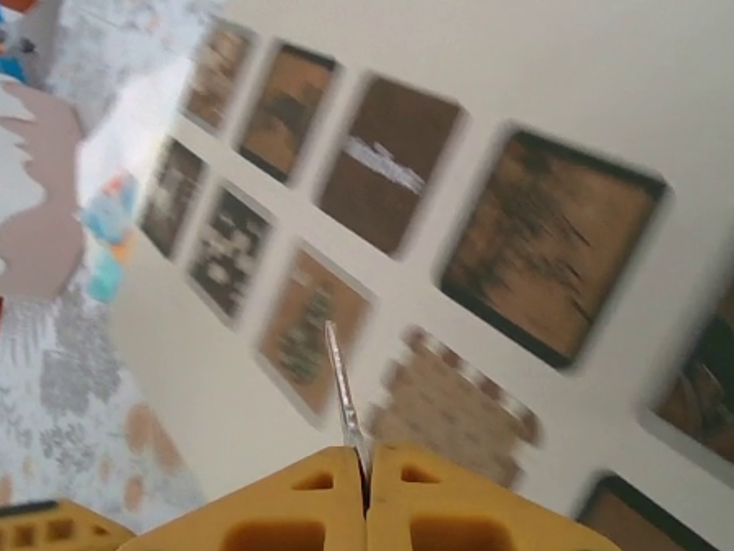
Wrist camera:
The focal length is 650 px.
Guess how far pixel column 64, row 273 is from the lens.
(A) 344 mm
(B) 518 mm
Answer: (B)
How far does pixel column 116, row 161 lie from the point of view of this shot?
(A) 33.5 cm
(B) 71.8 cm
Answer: (A)
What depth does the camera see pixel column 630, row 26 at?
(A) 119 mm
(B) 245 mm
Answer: (A)
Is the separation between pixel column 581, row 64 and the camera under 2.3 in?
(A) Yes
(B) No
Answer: (B)
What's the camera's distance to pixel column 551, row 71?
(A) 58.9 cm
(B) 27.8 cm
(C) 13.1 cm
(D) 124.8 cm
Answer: (C)
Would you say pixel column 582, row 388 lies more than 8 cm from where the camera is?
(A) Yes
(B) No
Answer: (A)
